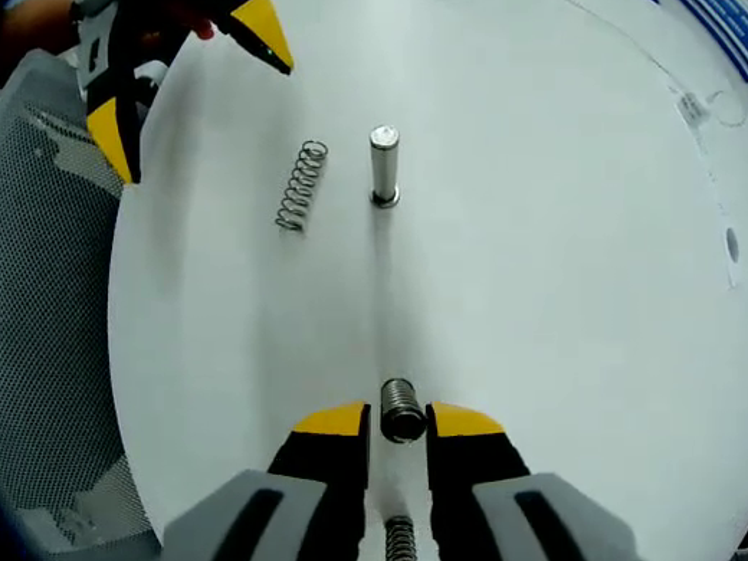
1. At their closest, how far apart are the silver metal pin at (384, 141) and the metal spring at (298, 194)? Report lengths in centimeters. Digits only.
3.4
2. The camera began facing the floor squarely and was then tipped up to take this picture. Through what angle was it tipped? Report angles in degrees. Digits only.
9
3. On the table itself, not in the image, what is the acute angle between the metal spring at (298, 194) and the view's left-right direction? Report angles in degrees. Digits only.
77
